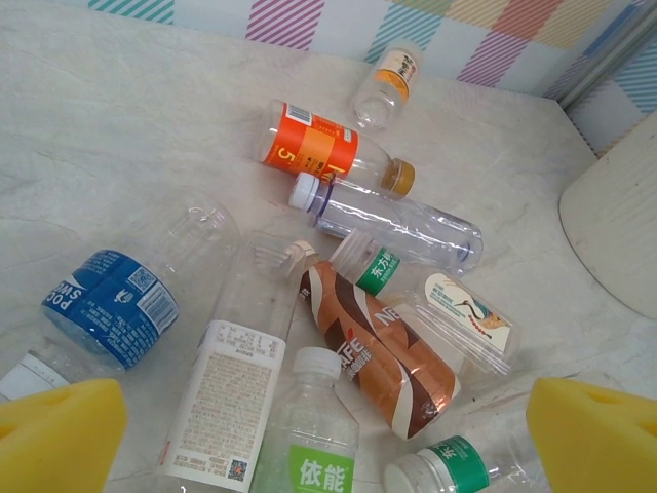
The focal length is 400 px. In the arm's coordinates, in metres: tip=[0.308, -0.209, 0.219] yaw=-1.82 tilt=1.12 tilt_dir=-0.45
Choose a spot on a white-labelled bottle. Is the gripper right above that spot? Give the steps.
White-labelled bottle: pixel (380, 100)
Going straight down, the gripper lands at: (224, 471)
Error right in the picture: about 0.124 m
Error up in the picture: about 0.367 m
Picture right, in the arm's axes = (cos(yaw), sin(yaw)) = (cos(-1.82), sin(-1.82)) = (-0.247, -0.969)
Picture up, in the arm's axes = (-sin(yaw), cos(yaw)) = (0.969, -0.247)
Move = error right * picture right + error up * picture up = 0.124 * (-0.247, -0.969) + 0.367 * (0.969, -0.247) = (0.325, -0.211) m
Goal = tip + move = (0.308, -0.209) + (0.325, -0.211) = (0.633, -0.420) m
Length of the move = sqrt(0.325^2 + (-0.211)^2) = 0.387 m
Lined up (within 0.02 m)? 0.387 >= 0.02, so no
